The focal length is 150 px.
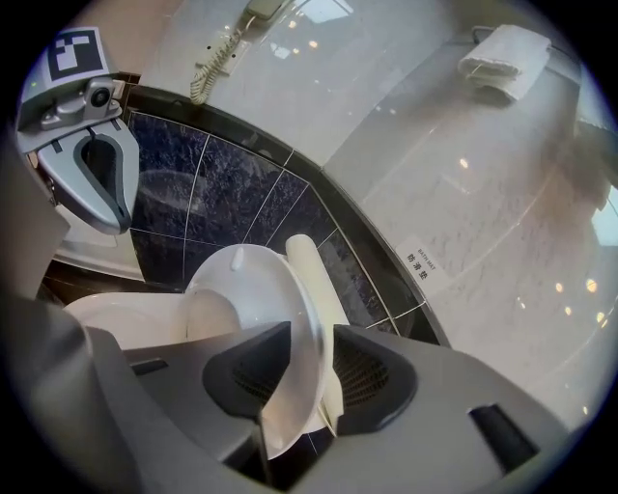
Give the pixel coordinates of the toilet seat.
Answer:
(247, 289)

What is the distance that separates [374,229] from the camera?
27.8 centimetres

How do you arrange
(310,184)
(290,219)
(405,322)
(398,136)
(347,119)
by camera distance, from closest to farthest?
(405,322) < (398,136) < (347,119) < (310,184) < (290,219)

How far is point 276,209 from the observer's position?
20.80 inches

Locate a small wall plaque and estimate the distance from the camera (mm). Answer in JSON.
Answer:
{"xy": [421, 261], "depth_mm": 206}

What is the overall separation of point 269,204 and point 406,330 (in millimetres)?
521

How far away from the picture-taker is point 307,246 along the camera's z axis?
1.155 feet

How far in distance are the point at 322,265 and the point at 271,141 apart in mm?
358

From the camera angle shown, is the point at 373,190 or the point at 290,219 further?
the point at 290,219

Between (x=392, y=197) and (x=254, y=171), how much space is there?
1.238 feet

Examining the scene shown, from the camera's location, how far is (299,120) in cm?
31.0

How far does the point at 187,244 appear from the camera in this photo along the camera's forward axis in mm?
496

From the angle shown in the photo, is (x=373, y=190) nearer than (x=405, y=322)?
No

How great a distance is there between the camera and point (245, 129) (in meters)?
0.288

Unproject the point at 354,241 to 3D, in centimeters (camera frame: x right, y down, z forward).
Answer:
(9.8, -2.2, 31.0)

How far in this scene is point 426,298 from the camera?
19.0 cm

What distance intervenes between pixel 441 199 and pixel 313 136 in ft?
1.196

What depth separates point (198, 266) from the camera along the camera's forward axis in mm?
612

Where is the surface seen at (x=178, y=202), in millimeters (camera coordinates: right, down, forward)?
(-420, -159, 358)
